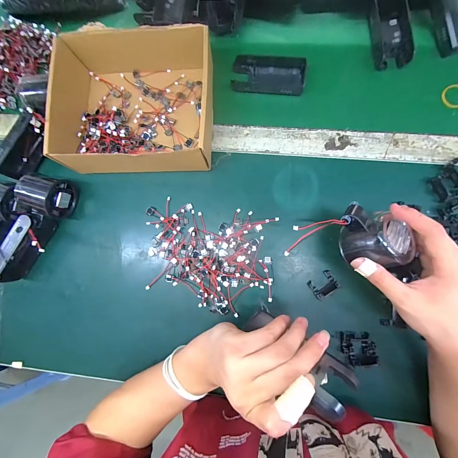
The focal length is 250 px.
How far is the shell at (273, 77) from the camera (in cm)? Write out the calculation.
Endpoints: (232, 71), (305, 75)
Physical size ≈ 11.0 cm
Size in pixels = √((305 - 232)² + (75 - 71)²) = 73 px
Distance from the camera = focal length · physical size / size in pixels = 250 · 11.0 / 73 = 37.7 cm
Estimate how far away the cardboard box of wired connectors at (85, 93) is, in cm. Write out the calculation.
Endpoints: (45, 100), (212, 100)
Physical size ≈ 24.0 cm
Size in pixels = 212 - 45 = 167 px
Distance from the camera = focal length · physical size / size in pixels = 250 · 24.0 / 167 = 35.9 cm
